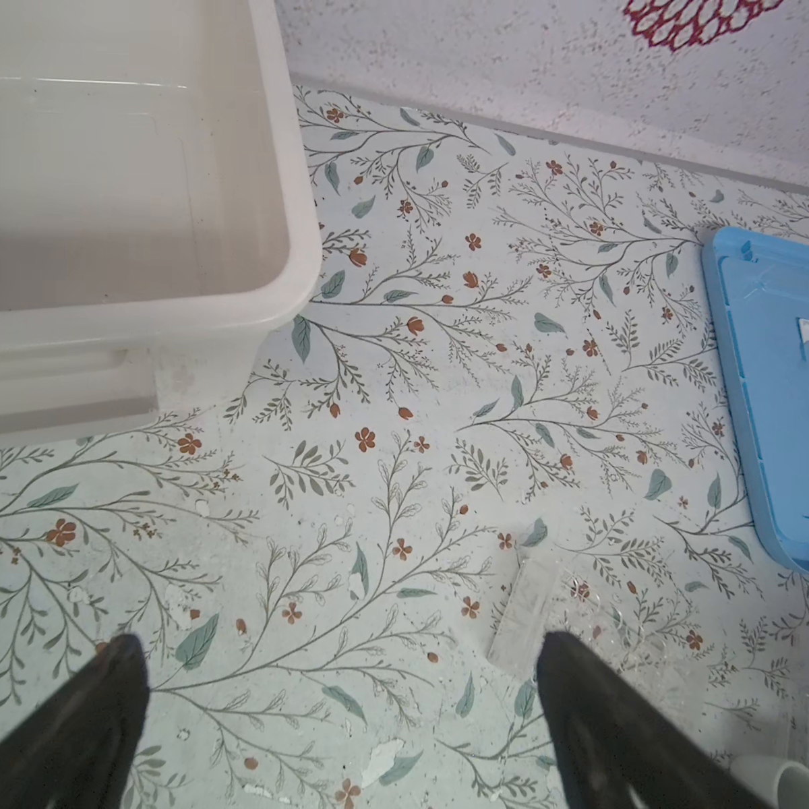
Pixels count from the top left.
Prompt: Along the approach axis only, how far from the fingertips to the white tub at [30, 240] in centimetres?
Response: 29.1 centimetres

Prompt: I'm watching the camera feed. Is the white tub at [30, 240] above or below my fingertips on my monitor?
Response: above

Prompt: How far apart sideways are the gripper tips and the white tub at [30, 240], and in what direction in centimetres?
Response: 23.0 centimetres left

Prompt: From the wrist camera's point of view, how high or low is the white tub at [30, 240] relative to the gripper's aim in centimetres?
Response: 3.6 centimetres up

